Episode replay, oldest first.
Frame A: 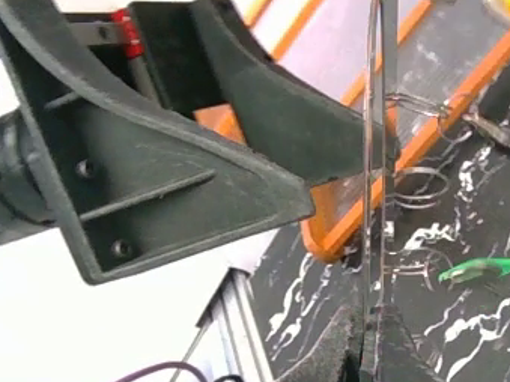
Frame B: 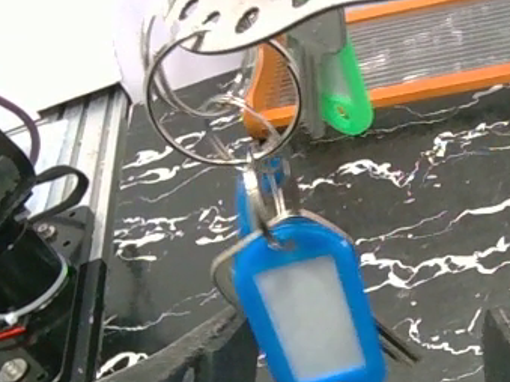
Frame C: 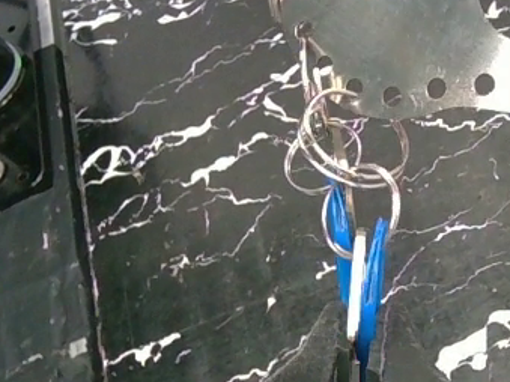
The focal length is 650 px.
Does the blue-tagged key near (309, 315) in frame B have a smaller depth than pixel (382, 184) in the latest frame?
yes
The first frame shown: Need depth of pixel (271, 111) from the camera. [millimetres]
310 millimetres
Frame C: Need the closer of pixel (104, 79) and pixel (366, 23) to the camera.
pixel (366, 23)
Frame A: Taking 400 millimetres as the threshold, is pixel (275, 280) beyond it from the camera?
yes
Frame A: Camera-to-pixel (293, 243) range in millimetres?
740 millimetres
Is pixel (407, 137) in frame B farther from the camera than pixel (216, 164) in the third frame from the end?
yes
